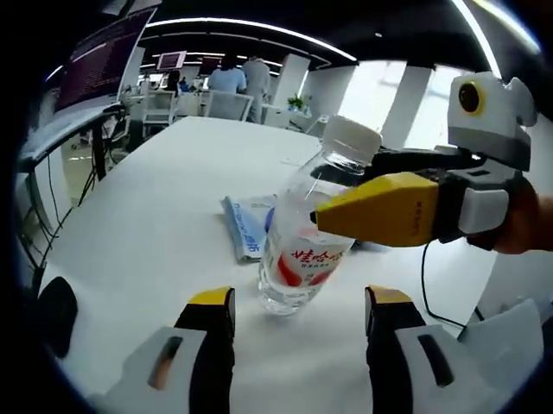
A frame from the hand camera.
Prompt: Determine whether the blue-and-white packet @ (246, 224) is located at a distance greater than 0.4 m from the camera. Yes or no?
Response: no

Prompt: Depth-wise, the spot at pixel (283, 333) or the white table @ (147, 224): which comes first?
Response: the spot at pixel (283, 333)

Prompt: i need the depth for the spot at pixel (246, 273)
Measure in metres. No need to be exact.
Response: 0.20 m

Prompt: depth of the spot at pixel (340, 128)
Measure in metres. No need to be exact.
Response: 0.08 m

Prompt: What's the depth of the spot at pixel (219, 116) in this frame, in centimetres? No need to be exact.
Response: 158 cm

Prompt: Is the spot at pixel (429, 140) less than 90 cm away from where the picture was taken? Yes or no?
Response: no

